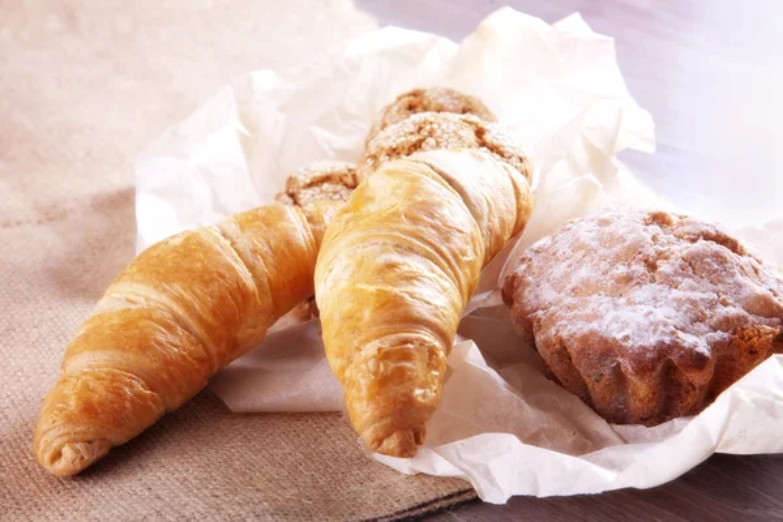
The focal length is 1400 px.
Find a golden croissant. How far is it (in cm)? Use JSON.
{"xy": [410, 282], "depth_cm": 48.6}
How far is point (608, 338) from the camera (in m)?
0.496
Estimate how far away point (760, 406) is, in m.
0.469
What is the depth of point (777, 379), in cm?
47.3
